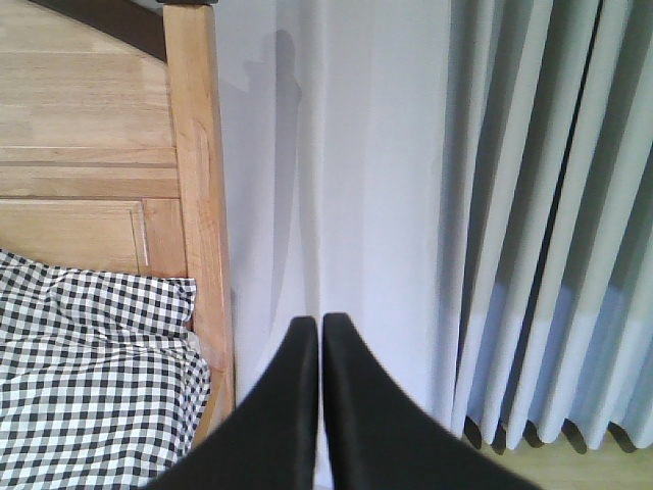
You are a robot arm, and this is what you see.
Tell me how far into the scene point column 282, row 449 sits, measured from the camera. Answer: ~6.6 centimetres
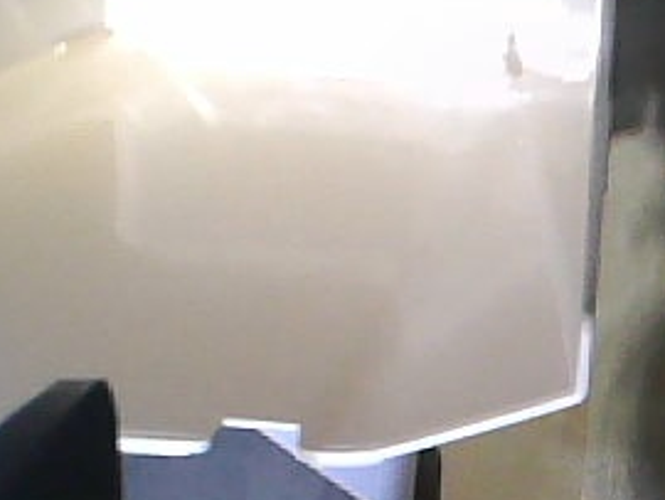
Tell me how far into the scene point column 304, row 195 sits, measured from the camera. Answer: ~55.8 centimetres
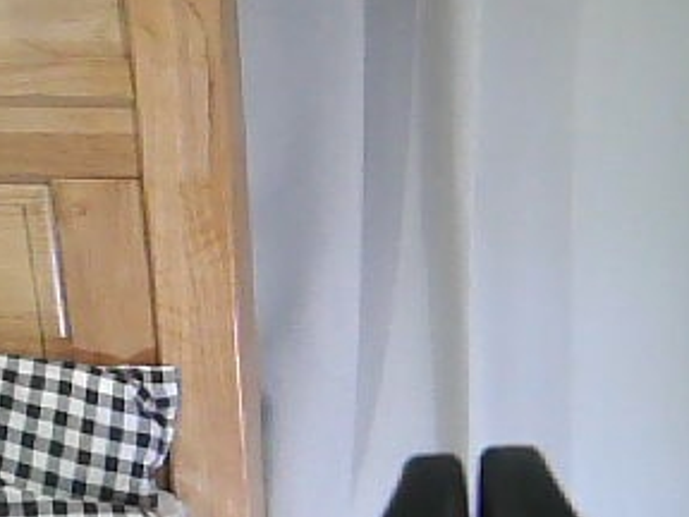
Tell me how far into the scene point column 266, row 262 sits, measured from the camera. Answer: ~97.0 centimetres
